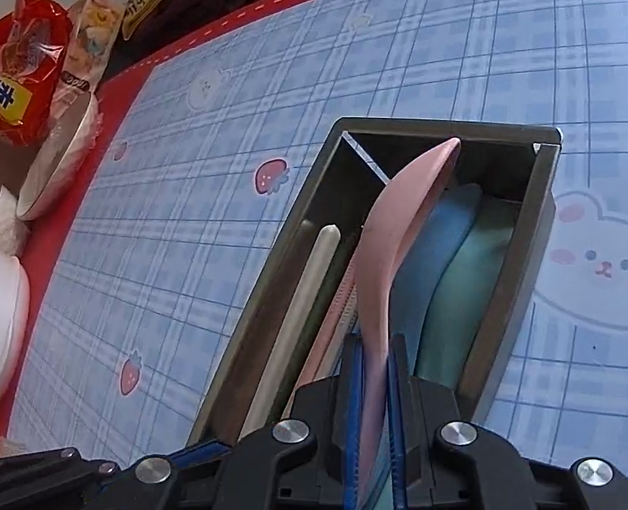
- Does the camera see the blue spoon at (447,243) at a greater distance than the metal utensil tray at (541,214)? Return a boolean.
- True
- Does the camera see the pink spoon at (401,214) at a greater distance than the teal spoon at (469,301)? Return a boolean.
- False
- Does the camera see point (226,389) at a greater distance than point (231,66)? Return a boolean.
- False
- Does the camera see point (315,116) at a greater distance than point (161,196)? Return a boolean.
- False
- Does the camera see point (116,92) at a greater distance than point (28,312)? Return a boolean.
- True
